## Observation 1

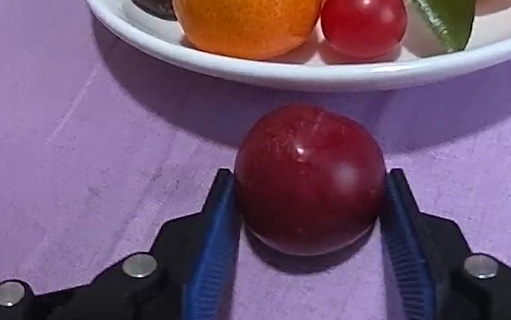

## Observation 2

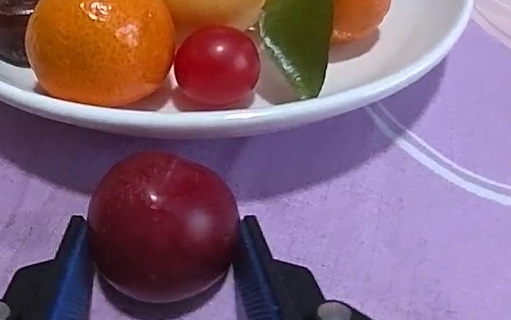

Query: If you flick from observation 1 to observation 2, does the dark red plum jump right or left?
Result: Left
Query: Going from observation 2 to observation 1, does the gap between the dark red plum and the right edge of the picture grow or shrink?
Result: Shrink
